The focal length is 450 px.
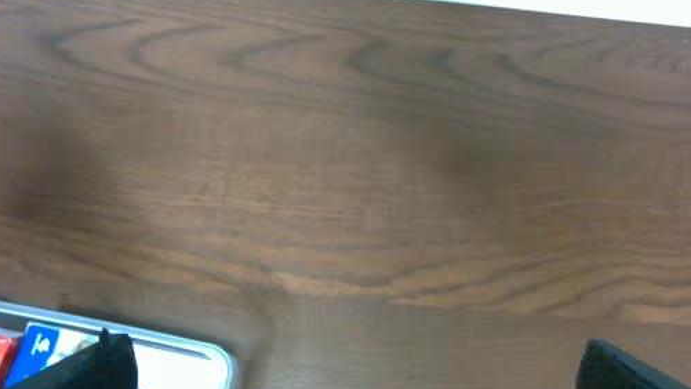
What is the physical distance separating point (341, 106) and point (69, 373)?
427 mm

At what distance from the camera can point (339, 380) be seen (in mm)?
400

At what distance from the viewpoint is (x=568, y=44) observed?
51.2 centimetres

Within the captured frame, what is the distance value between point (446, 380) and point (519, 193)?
0.199 metres

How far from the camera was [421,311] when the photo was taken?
41.9 centimetres

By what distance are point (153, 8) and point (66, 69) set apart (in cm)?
11.5

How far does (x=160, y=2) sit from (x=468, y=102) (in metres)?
0.364

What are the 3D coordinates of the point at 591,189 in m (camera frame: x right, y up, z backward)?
(0.256, 0.005, -0.459)

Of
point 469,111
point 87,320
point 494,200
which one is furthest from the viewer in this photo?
point 469,111

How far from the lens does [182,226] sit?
44.0 cm

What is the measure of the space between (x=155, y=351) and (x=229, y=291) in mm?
80

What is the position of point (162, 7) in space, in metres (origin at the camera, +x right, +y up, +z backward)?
(-0.207, 0.211, -0.515)

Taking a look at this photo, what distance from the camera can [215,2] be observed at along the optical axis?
51.9 cm

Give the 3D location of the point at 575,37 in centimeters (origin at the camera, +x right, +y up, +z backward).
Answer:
(26.7, 18.1, -51.4)

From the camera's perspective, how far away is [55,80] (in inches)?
19.10

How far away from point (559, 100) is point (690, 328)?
0.868 ft

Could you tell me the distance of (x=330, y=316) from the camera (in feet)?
1.367

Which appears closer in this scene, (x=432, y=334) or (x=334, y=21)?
(x=432, y=334)

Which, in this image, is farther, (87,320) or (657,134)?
(657,134)

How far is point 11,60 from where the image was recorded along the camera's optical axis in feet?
1.612

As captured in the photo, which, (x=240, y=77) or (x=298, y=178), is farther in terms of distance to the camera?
(x=240, y=77)

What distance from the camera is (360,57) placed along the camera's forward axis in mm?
500

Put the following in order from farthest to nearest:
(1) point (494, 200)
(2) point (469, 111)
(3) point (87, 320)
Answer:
1. (2) point (469, 111)
2. (1) point (494, 200)
3. (3) point (87, 320)
